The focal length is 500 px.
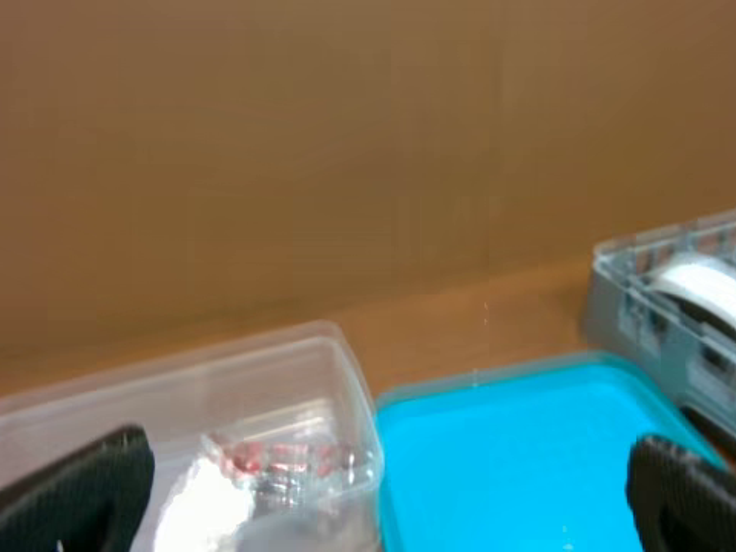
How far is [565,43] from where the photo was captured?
61.6cm

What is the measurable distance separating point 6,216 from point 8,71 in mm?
160

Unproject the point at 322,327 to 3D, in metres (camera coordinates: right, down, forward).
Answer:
(-0.060, 0.070, 0.681)

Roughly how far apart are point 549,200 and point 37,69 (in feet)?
2.11

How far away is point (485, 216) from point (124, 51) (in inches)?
18.92

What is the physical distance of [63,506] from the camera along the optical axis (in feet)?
0.24

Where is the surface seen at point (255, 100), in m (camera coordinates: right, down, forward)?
(-0.125, -0.196, 0.563)

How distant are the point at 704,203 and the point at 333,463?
0.75m

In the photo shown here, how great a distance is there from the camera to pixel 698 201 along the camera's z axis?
2.629 feet

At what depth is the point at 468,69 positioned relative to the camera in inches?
23.70

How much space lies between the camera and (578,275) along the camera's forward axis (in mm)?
733

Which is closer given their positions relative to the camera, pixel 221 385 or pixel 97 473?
pixel 97 473

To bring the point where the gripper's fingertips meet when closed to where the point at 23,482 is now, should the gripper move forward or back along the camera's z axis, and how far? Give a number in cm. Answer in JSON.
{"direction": "back", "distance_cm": 2.4}

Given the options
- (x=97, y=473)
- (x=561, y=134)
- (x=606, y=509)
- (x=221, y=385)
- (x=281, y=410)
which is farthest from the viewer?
(x=561, y=134)

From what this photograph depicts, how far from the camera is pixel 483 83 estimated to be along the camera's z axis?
2.019ft

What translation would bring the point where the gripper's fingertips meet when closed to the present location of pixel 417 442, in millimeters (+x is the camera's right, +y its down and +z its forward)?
(46, 130, 394)

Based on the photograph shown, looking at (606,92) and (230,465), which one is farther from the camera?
(606,92)

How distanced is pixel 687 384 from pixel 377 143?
0.43 meters

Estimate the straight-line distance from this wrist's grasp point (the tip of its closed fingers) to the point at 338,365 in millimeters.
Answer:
364

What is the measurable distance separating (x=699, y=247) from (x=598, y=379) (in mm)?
248

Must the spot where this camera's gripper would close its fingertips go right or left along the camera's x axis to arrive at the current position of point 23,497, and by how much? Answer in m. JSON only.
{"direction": "left", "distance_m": 0.049}

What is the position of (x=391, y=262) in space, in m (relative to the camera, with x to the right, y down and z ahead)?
(0.035, -0.018, 0.710)

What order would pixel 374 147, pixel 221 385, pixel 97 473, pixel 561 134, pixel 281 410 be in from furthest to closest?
pixel 561 134
pixel 374 147
pixel 281 410
pixel 221 385
pixel 97 473

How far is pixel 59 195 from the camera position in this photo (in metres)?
0.57

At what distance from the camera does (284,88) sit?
0.56 m

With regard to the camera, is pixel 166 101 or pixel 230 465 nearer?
pixel 230 465

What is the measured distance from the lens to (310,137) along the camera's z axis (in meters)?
0.60
